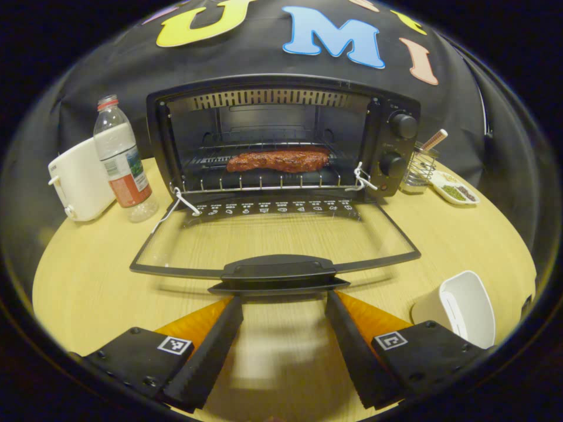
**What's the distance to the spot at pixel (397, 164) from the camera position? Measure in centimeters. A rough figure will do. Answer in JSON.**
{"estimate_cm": 22}

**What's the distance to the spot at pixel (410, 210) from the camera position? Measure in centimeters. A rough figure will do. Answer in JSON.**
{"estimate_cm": 27}

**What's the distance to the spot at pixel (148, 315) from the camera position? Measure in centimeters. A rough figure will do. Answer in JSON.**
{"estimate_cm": 13}

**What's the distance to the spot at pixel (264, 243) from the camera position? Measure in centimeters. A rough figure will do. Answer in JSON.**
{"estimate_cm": 22}

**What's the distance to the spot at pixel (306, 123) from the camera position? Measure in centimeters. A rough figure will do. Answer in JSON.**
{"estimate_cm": 42}

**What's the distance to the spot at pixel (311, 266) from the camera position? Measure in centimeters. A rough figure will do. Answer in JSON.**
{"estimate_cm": 14}

